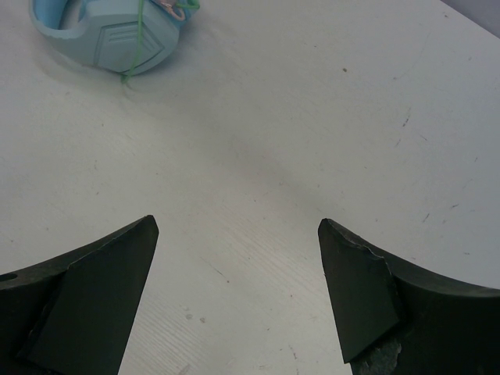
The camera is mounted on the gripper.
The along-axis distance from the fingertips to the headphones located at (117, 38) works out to 262 mm.
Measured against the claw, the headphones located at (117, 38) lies left.
